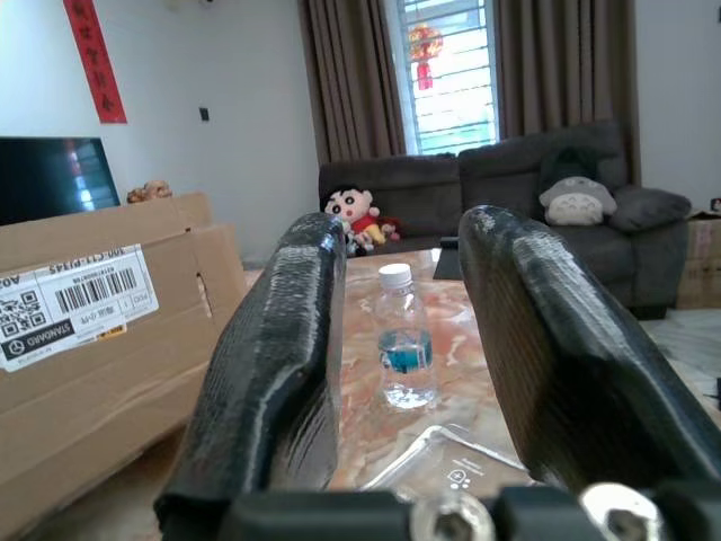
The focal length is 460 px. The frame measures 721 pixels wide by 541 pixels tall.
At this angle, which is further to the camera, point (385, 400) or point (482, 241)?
point (385, 400)

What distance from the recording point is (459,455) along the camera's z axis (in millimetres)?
354

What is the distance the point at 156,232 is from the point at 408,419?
26.7cm

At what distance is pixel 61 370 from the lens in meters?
0.291

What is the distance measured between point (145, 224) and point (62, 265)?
6.6cm

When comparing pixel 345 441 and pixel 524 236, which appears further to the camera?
pixel 345 441

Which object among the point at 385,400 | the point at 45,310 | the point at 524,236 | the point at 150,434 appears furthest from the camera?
the point at 385,400

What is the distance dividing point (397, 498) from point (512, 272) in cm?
3.6

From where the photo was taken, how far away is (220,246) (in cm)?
39.5

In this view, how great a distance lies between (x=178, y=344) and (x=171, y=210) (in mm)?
106

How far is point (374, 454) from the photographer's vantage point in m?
0.372

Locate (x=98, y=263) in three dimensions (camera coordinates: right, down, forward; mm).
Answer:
(-176, -1, 311)

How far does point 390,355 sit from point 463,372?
0.108m

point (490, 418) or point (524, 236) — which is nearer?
point (524, 236)

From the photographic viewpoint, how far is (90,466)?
31.2cm

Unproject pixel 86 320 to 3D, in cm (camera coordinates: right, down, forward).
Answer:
(-18.0, 3.7, 30.3)

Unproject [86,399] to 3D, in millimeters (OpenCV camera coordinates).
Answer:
(-182, 91, 306)

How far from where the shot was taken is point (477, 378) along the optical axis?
1.511 feet

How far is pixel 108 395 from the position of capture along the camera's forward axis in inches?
12.51

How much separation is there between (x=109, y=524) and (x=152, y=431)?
0.261 feet

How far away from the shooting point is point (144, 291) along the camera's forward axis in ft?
1.103

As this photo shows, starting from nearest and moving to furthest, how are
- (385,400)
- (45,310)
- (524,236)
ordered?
(524,236) < (45,310) < (385,400)

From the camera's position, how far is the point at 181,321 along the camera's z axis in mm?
362
